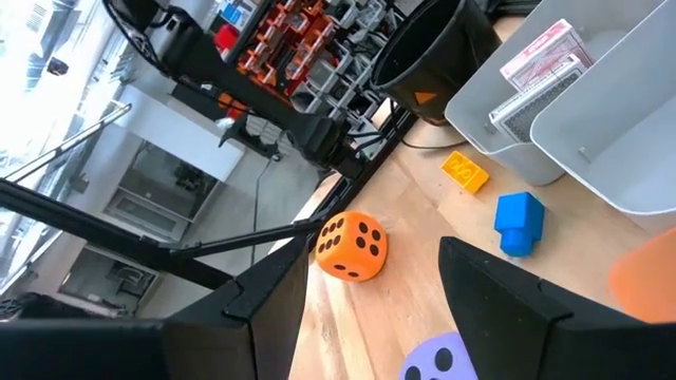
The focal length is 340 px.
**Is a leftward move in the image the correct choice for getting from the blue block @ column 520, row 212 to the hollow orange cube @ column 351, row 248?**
yes

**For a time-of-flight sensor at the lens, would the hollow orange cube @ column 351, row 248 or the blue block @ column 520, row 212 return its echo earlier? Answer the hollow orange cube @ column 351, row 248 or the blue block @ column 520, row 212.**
the blue block

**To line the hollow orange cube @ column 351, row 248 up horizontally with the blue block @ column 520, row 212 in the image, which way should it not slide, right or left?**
left

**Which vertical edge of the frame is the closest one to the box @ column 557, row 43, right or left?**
right

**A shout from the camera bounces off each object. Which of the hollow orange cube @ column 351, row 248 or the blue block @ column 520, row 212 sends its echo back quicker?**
the blue block

